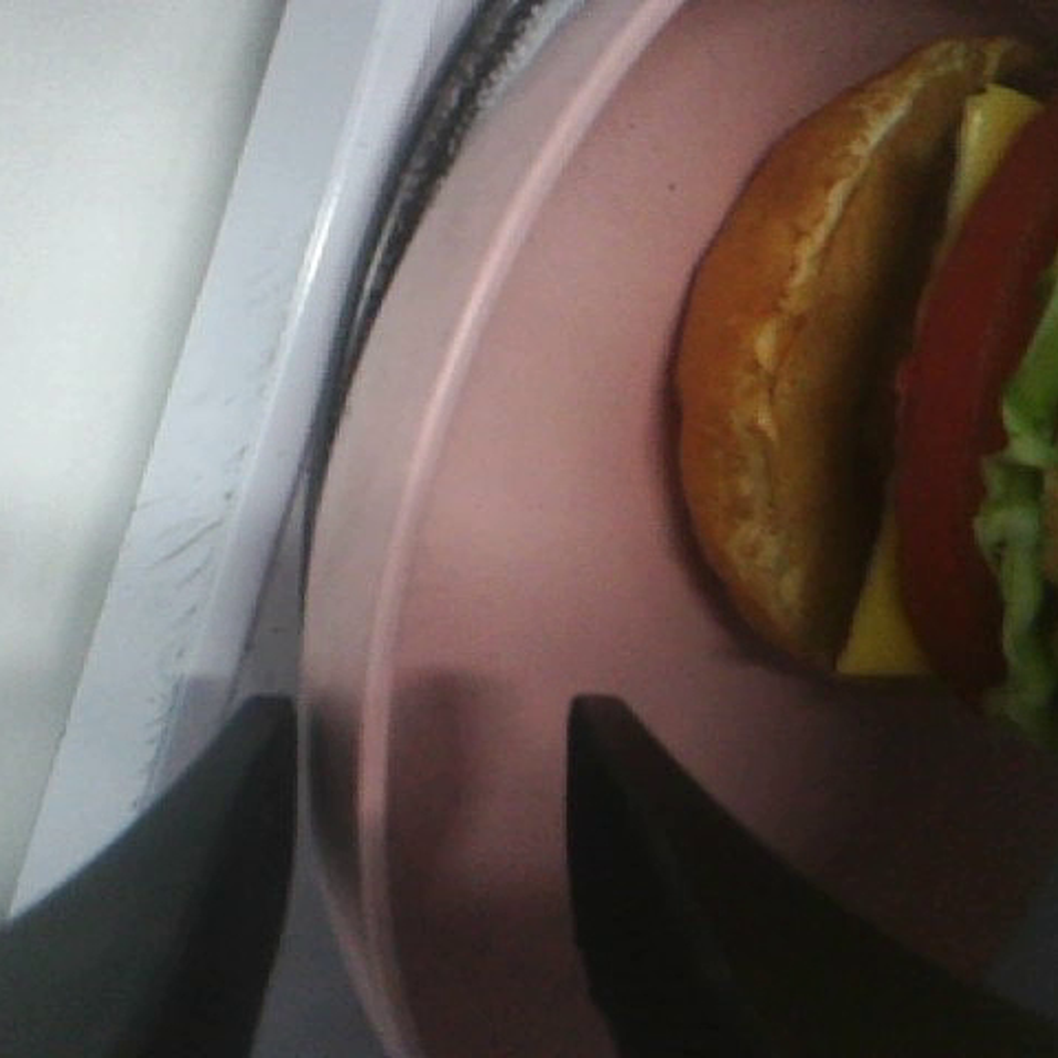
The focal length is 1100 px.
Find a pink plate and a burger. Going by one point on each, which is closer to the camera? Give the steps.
Pink plate: pixel (508, 571), depth ~ 15.9 cm
Burger: pixel (944, 516), depth ~ 13.5 cm
Comparison: 13.5 < 15.9
Answer: burger
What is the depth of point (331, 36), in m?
0.147
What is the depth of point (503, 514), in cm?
15.6
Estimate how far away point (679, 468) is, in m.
0.171
